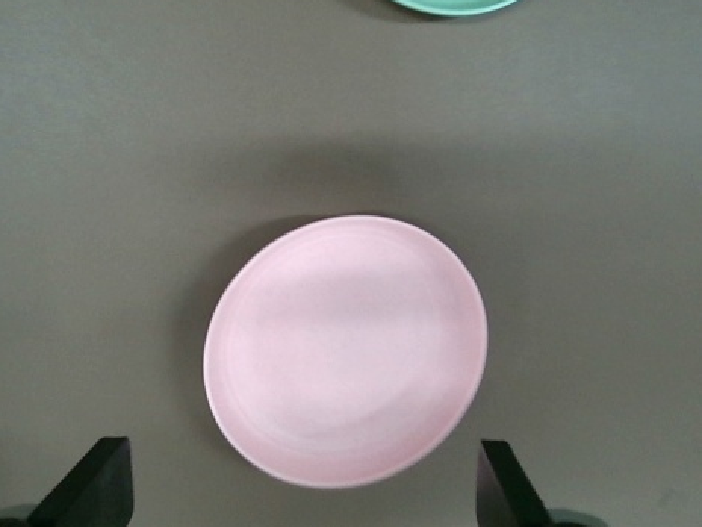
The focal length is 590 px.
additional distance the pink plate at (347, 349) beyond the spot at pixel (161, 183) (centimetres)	5.8
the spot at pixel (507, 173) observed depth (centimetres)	42.8
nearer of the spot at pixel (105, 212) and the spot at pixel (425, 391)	spot at pixel (105, 212)
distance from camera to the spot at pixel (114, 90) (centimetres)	34.8
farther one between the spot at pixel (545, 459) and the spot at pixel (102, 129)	spot at pixel (545, 459)
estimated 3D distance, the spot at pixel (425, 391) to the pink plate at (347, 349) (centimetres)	7.0
